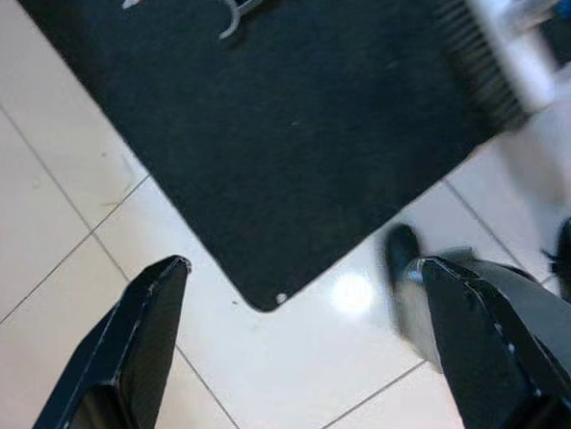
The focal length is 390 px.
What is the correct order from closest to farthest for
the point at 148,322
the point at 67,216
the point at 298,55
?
the point at 148,322 → the point at 298,55 → the point at 67,216

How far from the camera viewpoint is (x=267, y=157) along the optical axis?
68.0cm

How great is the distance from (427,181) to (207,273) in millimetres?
414

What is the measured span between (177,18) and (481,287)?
764mm

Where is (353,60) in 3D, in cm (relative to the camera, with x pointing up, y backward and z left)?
(24.6, -62.9, -10.9)

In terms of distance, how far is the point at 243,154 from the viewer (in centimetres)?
69.0

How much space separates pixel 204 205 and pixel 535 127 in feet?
1.802

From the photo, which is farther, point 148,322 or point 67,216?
point 67,216

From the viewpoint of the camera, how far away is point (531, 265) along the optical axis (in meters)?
0.609

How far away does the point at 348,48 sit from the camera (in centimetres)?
63.0

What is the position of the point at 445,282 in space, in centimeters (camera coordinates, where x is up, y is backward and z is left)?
(-1.8, -10.2, -4.1)

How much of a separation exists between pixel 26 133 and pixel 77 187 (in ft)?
0.597

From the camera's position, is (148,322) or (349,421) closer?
(148,322)

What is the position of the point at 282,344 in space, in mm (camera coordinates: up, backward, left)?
(-233, -701, 5)

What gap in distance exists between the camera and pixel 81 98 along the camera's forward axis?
80.2 centimetres

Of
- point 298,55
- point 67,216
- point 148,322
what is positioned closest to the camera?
point 148,322

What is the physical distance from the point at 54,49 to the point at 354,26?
626 millimetres

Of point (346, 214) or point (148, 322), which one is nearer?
point (148, 322)

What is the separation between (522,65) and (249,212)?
0.478m

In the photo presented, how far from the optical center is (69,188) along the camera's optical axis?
32.44 inches

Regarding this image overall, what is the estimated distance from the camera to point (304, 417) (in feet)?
2.314

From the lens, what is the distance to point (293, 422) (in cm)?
71.1

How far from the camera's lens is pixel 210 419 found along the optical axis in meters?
0.747
